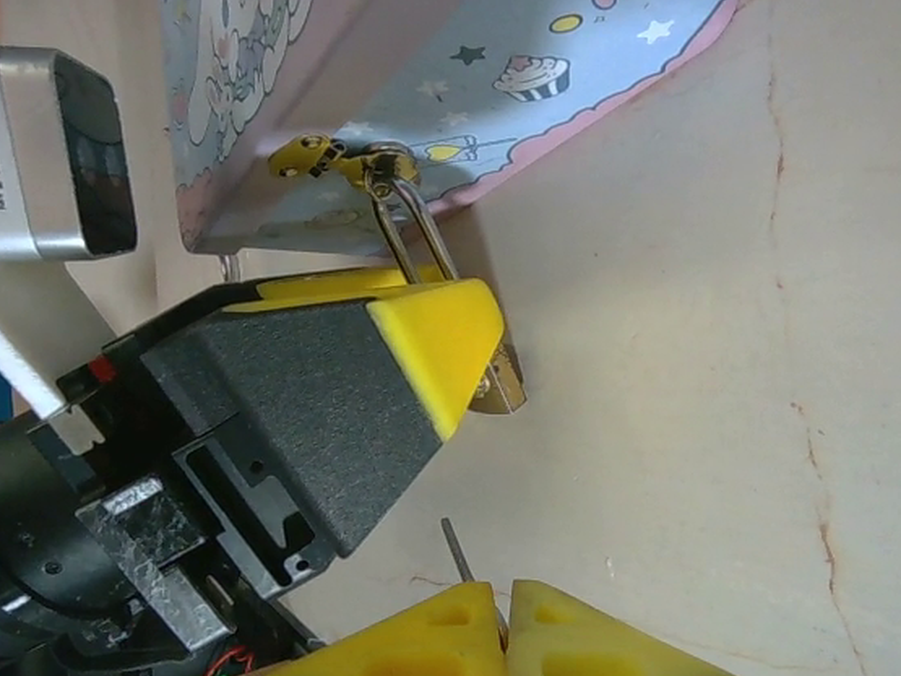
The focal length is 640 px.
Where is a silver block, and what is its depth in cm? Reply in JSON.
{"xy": [52, 145], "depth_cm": 12.9}
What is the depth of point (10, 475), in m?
0.146
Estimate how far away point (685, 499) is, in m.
0.148
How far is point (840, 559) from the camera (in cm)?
12.1
